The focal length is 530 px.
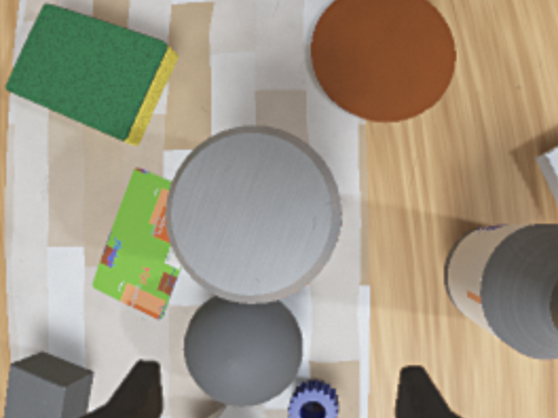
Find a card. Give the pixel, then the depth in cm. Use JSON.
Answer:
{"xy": [140, 248], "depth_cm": 33.2}

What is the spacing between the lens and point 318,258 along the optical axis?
0.21 metres

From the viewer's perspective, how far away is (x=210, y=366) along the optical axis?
259 mm

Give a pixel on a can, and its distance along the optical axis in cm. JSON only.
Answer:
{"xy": [254, 214], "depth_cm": 21.3}

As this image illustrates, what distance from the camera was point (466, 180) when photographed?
313 mm

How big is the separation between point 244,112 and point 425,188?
12.2 centimetres

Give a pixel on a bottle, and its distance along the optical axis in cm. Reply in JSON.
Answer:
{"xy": [540, 288], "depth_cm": 18.2}

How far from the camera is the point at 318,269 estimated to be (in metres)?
0.21

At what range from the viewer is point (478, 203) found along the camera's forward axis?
311 mm

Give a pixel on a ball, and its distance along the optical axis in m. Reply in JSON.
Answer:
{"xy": [244, 351], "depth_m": 0.256}

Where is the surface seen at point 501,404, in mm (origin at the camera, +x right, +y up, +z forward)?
(143, -124, 304)

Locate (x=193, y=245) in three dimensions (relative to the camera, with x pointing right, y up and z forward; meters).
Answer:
(-0.035, -0.015, 0.216)

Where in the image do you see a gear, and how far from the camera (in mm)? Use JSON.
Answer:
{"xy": [307, 416], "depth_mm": 305}

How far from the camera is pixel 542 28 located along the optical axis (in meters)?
0.31

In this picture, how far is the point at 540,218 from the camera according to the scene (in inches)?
12.04

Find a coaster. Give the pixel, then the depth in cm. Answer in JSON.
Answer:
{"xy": [383, 53], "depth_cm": 31.5}

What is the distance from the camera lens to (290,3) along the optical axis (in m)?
0.33
